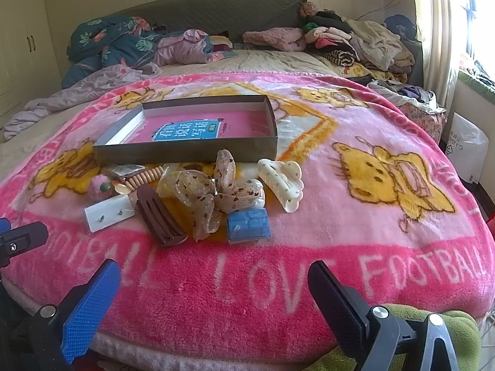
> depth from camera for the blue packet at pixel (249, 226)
22.7 cm.
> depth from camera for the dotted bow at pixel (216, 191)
26.0 cm.
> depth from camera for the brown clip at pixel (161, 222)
26.2 cm.
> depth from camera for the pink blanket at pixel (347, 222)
23.3 cm.
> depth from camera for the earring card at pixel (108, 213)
27.9 cm.
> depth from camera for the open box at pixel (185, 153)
33.7 cm.
